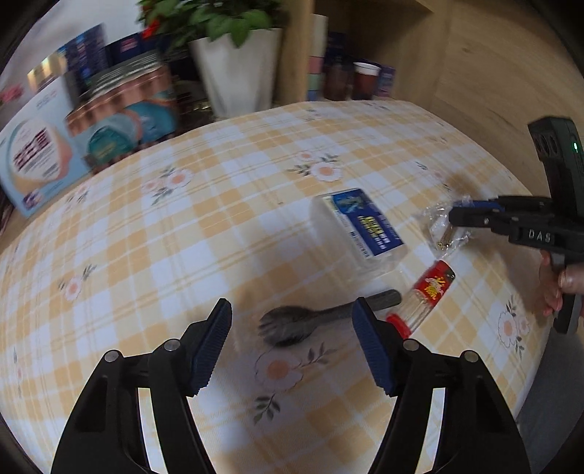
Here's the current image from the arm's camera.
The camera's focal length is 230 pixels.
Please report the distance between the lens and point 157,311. 145 millimetres
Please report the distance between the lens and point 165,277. 162 millimetres
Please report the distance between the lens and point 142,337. 131 millimetres
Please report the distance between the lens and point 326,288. 163 millimetres
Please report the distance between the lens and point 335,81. 455 millimetres
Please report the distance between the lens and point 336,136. 307 millimetres
